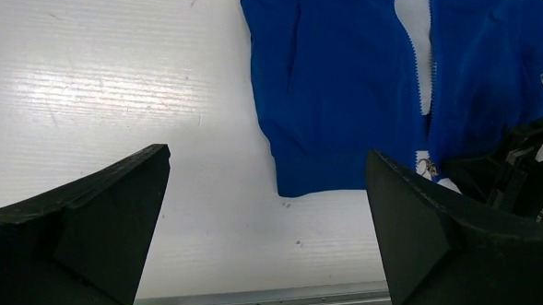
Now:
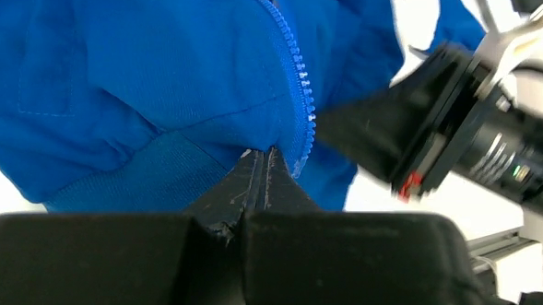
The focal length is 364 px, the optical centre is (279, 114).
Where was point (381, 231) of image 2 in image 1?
on the gripper
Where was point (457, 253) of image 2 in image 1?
on the gripper
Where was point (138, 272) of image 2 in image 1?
on the gripper
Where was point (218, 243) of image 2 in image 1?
on the gripper
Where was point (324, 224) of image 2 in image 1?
on the gripper
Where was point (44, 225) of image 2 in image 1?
on the gripper
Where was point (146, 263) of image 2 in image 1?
on the gripper
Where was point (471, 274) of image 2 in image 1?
on the gripper
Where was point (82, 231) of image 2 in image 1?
on the gripper
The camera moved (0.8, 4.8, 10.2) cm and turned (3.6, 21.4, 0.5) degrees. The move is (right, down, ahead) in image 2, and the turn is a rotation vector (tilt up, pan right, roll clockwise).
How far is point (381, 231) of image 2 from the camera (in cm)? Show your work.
Same point in image 1: it moves with the camera, so can't triangulate
Depth ≈ 3.3 cm
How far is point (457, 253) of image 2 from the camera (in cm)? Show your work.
Same point in image 1: it moves with the camera, so can't triangulate
Depth ≈ 3.2 cm
